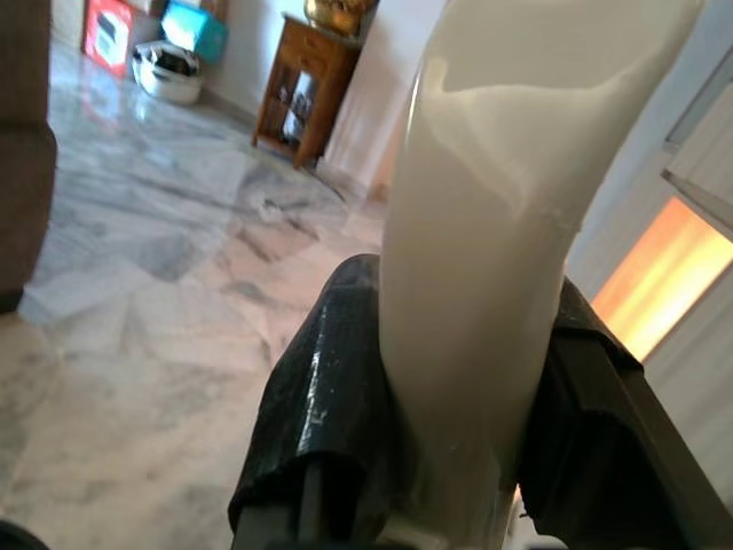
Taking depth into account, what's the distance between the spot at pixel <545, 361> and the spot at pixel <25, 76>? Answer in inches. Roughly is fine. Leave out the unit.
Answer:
40
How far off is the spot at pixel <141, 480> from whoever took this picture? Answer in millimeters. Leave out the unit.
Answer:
845
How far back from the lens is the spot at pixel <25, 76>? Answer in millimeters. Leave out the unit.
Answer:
807
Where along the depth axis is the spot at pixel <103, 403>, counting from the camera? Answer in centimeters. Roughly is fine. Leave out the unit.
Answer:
93
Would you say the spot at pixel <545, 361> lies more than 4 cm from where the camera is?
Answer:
yep
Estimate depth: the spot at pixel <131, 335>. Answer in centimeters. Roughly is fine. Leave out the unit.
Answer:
112
